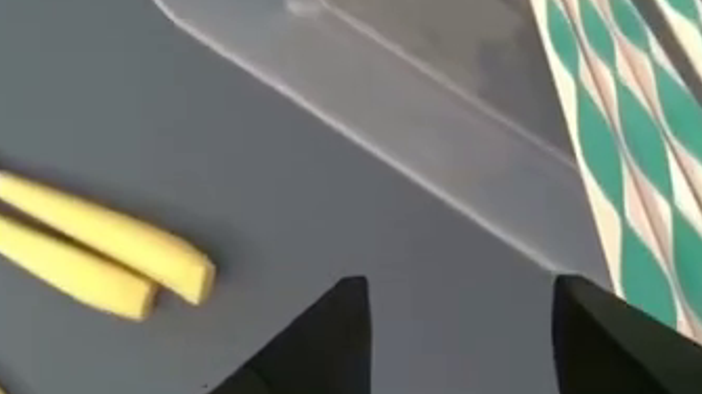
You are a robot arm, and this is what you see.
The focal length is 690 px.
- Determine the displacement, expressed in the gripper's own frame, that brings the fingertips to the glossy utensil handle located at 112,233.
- 13.3 cm left, then 5.9 cm down, then 16.3 cm forward
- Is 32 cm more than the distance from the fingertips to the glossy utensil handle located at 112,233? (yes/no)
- yes
